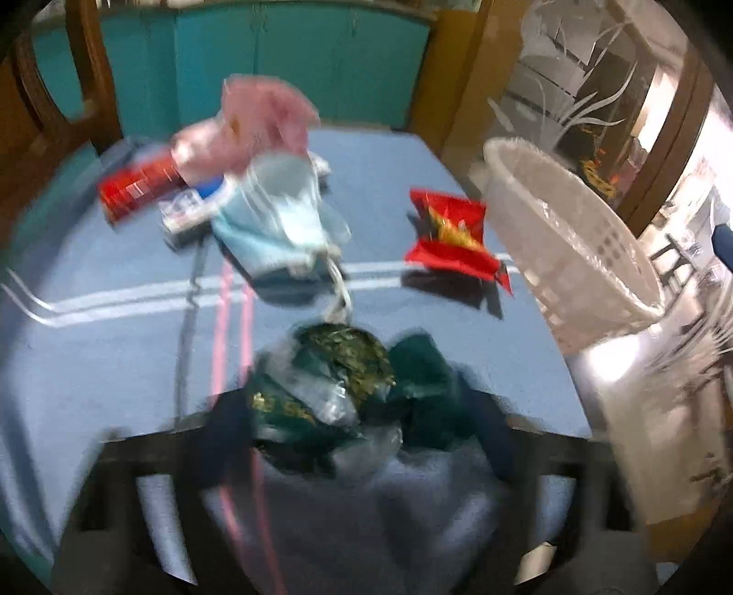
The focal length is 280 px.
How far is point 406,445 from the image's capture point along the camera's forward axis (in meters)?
0.096

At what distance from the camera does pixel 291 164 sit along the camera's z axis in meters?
0.135

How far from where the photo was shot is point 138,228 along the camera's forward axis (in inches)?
6.70

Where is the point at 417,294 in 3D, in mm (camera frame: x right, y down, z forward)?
(37, 0, 166)

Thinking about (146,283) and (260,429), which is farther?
(146,283)

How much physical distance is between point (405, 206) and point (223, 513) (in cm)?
23.7

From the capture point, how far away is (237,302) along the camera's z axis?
0.480ft

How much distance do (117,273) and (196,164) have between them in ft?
0.340

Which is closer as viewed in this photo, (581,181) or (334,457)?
(334,457)

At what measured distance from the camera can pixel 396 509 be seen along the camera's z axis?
0.094 meters

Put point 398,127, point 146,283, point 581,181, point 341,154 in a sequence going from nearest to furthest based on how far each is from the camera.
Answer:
point 146,283 < point 341,154 < point 581,181 < point 398,127

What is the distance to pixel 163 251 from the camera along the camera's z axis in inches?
6.30

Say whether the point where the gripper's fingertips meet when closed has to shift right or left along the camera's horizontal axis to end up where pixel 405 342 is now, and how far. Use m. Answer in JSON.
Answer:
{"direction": "right", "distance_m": 0.019}

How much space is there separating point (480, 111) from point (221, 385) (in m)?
1.131

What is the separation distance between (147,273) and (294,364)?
0.446 ft

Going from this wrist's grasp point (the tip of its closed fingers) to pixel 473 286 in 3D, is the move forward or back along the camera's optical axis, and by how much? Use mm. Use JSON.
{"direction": "forward", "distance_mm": 47}

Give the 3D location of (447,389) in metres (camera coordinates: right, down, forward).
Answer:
(0.030, 0.031, 0.084)

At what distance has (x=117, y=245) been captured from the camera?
15.6cm

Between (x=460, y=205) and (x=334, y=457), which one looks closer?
(x=334, y=457)

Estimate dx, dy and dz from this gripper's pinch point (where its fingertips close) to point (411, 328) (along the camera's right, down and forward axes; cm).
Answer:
(3.1, -1.6, 2.1)

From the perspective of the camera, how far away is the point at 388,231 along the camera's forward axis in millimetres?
198

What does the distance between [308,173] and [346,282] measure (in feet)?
0.217

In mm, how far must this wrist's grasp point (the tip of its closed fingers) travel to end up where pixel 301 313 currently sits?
42

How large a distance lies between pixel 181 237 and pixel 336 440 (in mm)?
163

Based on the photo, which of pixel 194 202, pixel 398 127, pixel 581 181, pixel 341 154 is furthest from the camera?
pixel 398 127

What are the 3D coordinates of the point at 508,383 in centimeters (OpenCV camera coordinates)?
(8.7, 5.0, 13.7)

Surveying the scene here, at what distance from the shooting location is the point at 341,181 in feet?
0.763
